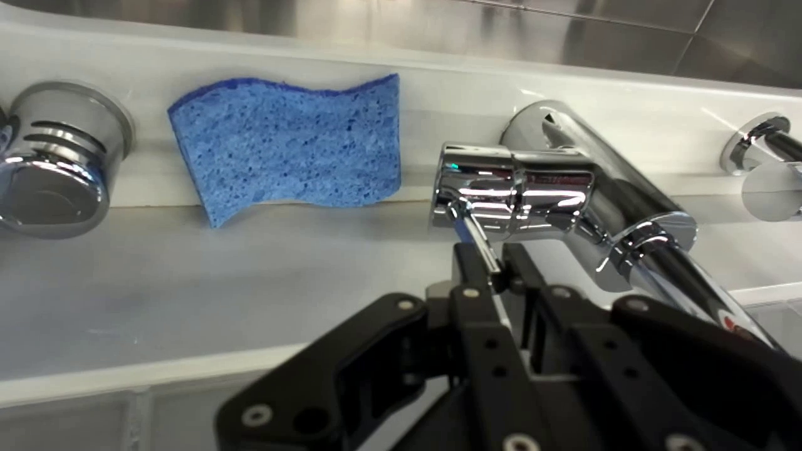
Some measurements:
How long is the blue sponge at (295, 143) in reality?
approximately 10 cm
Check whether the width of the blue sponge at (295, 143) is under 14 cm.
yes
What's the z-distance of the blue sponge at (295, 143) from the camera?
approximately 23 cm
